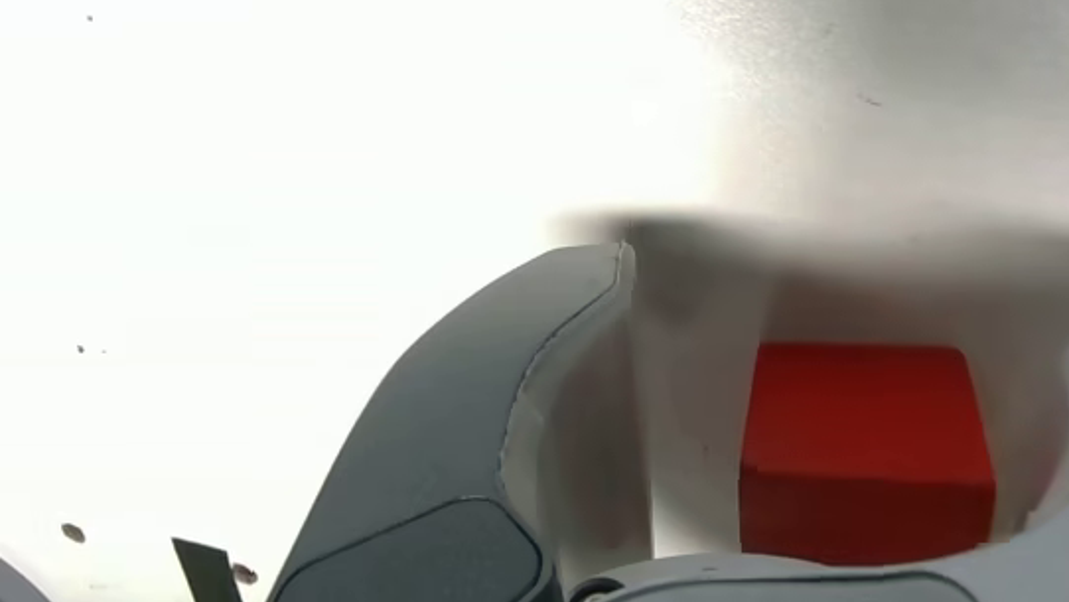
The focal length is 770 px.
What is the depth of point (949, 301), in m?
0.148
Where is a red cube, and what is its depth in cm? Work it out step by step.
Pixel: (864, 460)
Edge pixels: (743, 452), (989, 458)
Size in pixels = sqrt((989 - 743)^2 + (458 - 452)^2) = 246 px
Physical size ≈ 3.8 cm
Distance = focal length * physical size / size in pixels = 770 * 3.8 / 246 = 11.9 cm
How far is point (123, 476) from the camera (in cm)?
23.5
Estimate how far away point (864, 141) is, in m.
0.136
